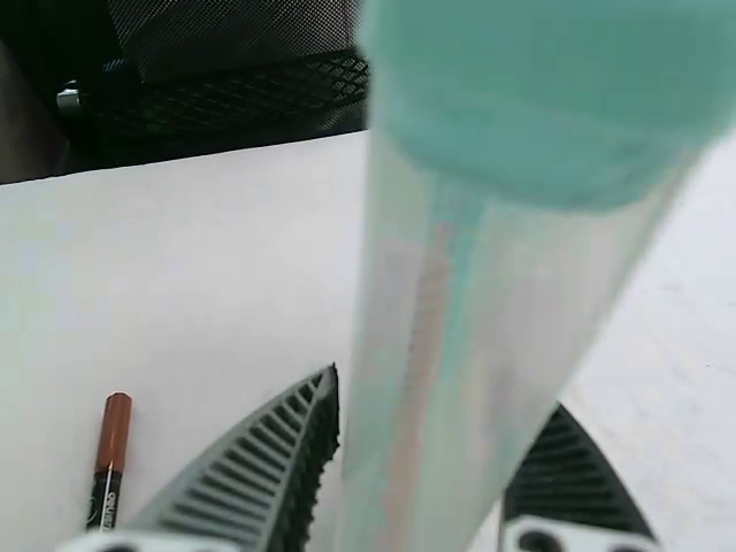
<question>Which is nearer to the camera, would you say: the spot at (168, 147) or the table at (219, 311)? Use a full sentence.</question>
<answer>Of the table at (219, 311) and the spot at (168, 147), the one nearer the lens is the table at (219, 311).</answer>
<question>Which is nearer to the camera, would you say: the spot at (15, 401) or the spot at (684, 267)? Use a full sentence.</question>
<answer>Of the spot at (684, 267) and the spot at (15, 401), the one nearer the lens is the spot at (15, 401).</answer>
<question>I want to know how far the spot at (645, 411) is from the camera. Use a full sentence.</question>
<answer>The distance from the camera to the spot at (645, 411) is 9.6 inches.</answer>
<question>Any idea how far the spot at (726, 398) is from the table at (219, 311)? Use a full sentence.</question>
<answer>distance from the spot at (726, 398) to the table at (219, 311) is roughly 10.2 inches</answer>
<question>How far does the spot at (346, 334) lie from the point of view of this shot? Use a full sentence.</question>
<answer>The z-distance from the camera to the spot at (346, 334) is 10.8 inches.</answer>
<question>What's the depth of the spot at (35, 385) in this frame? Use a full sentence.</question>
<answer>Looking through the camera, the spot at (35, 385) is about 10.0 inches away.</answer>
